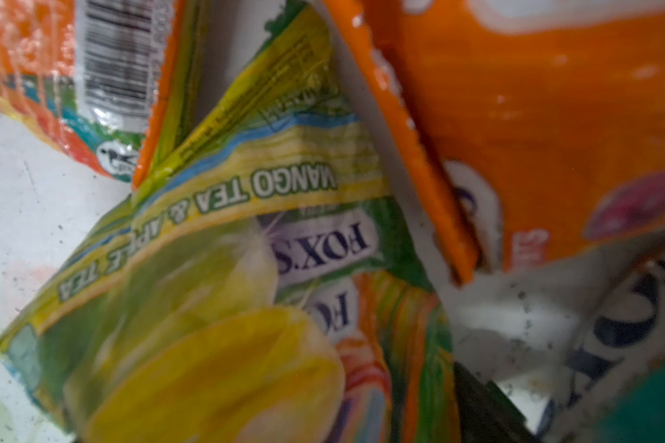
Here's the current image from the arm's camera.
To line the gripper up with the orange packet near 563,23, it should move 0.03 meters to the right and 0.09 meters up.
